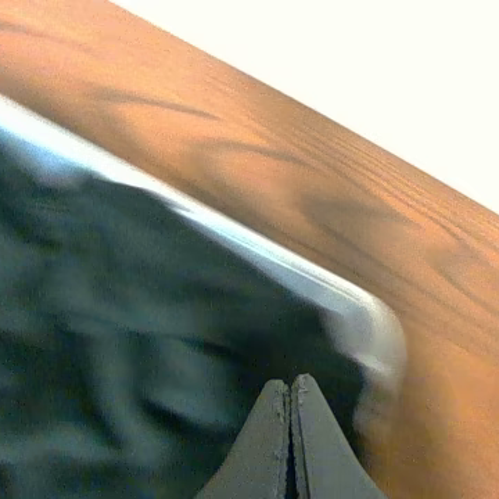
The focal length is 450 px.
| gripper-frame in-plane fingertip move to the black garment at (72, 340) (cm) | left 10 / down 5 |
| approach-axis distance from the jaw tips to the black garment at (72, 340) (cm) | 10 |
